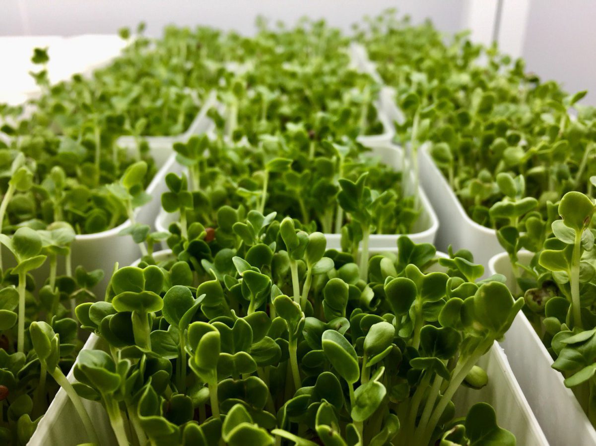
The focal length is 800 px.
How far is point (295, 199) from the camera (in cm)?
28.0
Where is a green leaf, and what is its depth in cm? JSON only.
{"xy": [341, 355], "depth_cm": 16.4}
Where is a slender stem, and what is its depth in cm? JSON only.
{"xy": [575, 280], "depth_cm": 18.9}
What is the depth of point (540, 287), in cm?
21.9
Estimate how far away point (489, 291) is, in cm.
16.3
